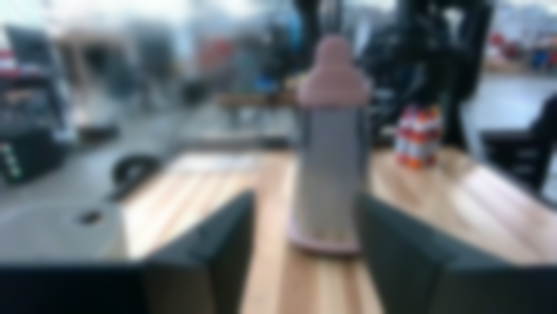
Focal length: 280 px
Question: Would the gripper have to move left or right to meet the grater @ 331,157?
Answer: Pretty sure it's right.

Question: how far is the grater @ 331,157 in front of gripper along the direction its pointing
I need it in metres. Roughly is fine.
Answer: 0.21 m in the pointing direction.

